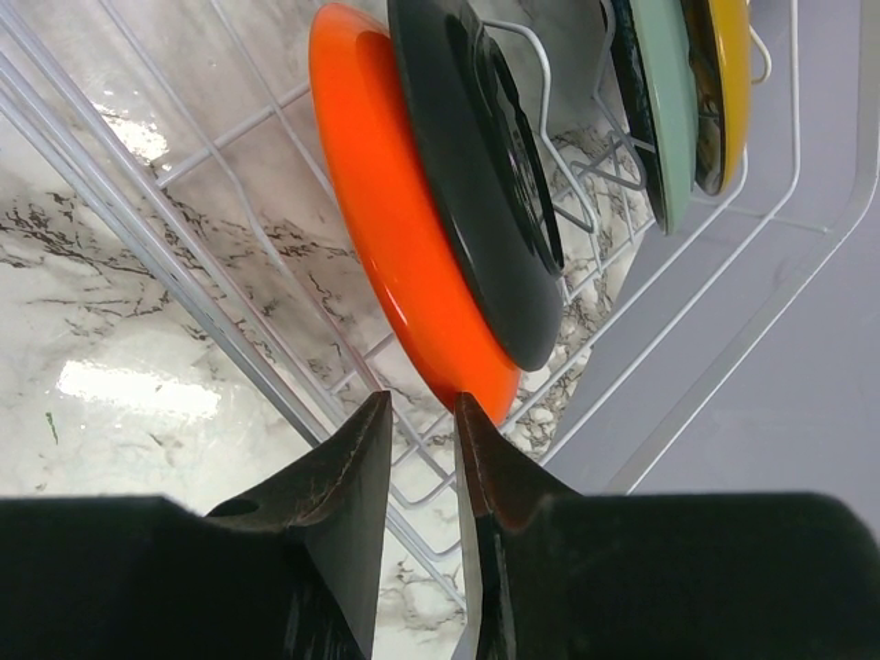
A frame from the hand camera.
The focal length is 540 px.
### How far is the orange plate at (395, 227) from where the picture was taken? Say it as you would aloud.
Thirteen centimetres.

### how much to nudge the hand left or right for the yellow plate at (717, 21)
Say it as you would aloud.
Right by ten centimetres.

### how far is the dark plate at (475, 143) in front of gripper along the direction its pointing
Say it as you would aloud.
Six centimetres.

